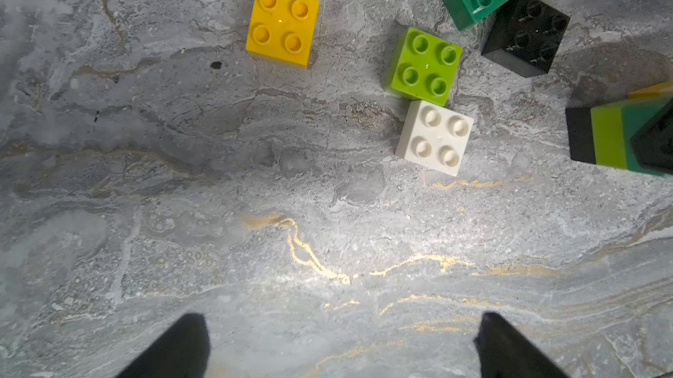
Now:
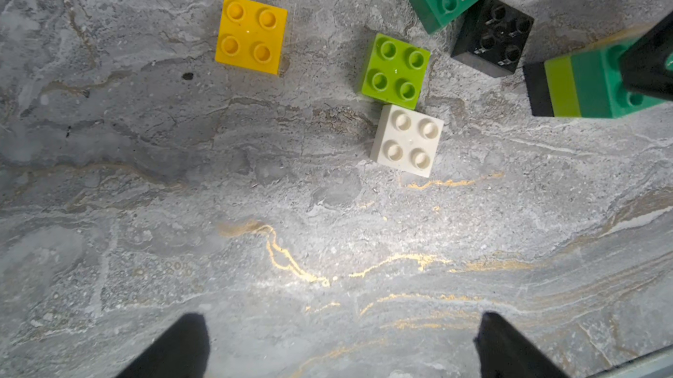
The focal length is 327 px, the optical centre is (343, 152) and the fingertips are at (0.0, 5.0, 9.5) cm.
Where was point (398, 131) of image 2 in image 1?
[427, 127]
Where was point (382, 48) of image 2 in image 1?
[414, 42]
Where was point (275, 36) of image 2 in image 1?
[306, 26]
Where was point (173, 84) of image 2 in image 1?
[201, 73]
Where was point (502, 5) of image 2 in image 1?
[537, 2]
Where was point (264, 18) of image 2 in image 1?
[296, 8]
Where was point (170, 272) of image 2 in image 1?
[190, 261]
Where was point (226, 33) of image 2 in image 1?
[258, 21]
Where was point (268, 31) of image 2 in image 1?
[300, 21]
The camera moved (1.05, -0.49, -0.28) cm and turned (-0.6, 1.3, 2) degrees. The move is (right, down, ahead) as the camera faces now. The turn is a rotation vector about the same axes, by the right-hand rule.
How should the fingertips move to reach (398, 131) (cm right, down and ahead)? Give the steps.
Same point in image 1: (427, 127)
Lens distortion: small
Corrected for the turn = (427, 127) rotated by (0.6, -1.3, -2) degrees = (418, 121)
Shift in x = 418 - 398 = 20 px
Pixels from centre = 418 - 343 = 75 px
Depth = (focal length × move right - pixels from centre × move ahead) / shift = (327 × 1.05 - 75 × (-0.28)) / 20 = (343.35 - (-21)) / 20 = 364.35 / 20 = 18.2 cm
Right of the camera = (x - centre x) × depth / focal length = (398 - 343) × 18.2 / 327 = 3.1 cm
Down from the camera = (y - centre y) × depth / focal length = (131 - 152) × 18.2 / 327 = -1.2 cm
From the fingertips = (right, down, depth) - fingertips = (3.1, -1.2, 18.2) - (0.0, 5.0, 9.5) = (3.1, -6.2, 8.7) cm
Is that point where the fingertips would close? no
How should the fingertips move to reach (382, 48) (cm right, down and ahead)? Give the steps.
Same point in image 1: (414, 42)
Lens distortion: small
Corrected for the turn = (414, 42) rotated by (0.6, -1.3, -2) degrees = (403, 36)
Shift in x = 403 - 382 = 21 px
Pixels from centre = 403 - 343 = 60 px
Depth = (focal length × move right - pixels from centre × move ahead) / shift = (327 × 1.05 - 60 × (-0.28)) / 21 = (343.35 - (-16.8)) / 21 = 360.15 / 21 = 17.1 cm
Right of the camera ≈ 2.1 cm
Down from the camera ≈ -5.1 cm
From the fingertips = (right, down, depth) - fingertips = (2.1, -5.1, 17.1) - (0.0, 5.0, 9.5) = (2.1, -10.1, 7.6) cm
Is that point where the fingertips would close? no
